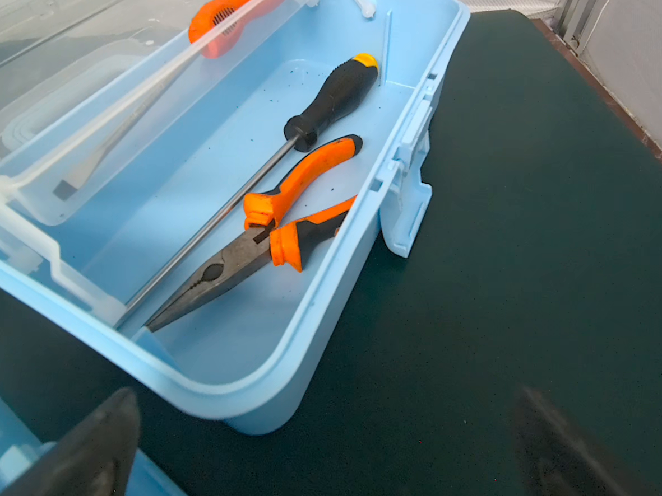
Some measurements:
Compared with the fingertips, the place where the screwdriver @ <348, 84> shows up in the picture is higher.
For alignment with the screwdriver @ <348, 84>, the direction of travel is right.
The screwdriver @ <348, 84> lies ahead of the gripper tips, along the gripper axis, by 21.4 centimeters.
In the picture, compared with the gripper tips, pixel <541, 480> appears lower.
